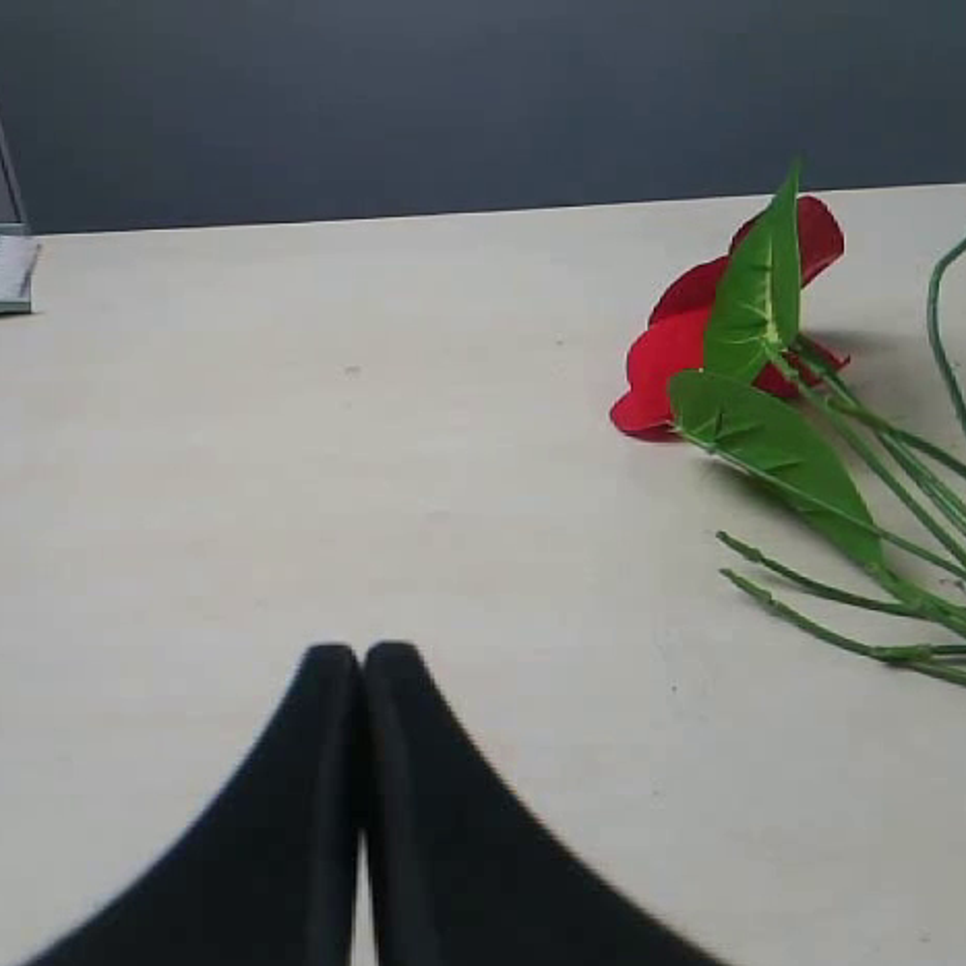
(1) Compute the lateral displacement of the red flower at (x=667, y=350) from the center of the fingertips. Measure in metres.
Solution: 0.136 metres right
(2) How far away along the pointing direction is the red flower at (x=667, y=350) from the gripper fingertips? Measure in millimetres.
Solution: 326 millimetres
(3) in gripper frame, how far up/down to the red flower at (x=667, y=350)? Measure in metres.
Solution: 0.042 metres down
